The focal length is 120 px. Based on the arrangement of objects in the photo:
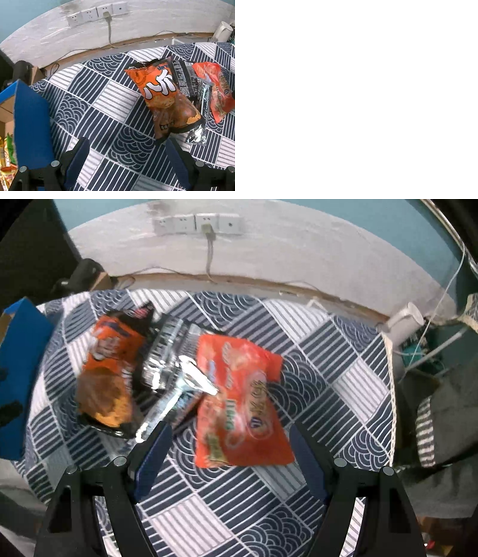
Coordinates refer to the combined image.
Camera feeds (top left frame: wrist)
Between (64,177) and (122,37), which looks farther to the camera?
(122,37)

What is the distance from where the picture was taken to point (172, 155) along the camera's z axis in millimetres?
85

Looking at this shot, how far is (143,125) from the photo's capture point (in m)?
0.212

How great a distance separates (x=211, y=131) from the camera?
191 mm

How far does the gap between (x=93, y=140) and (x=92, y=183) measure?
7.9 cm

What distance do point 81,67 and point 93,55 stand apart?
54.6 centimetres

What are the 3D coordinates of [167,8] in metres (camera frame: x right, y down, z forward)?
(0.276, -0.521, 0.550)

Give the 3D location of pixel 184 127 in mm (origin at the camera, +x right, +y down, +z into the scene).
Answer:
(105, 49, 169)

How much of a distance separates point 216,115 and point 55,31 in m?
0.766

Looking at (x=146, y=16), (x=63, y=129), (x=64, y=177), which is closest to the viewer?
(x=64, y=177)

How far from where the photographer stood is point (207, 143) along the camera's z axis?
0.181m

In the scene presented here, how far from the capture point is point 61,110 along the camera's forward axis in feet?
0.761

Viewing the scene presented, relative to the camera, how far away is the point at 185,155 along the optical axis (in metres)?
0.073

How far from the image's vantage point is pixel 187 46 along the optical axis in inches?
10.55

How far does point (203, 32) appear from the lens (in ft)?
2.426

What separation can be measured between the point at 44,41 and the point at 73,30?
7.09 inches

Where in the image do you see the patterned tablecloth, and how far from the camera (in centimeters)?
(119, 111), 22.4 centimeters

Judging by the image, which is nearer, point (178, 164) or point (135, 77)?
point (178, 164)
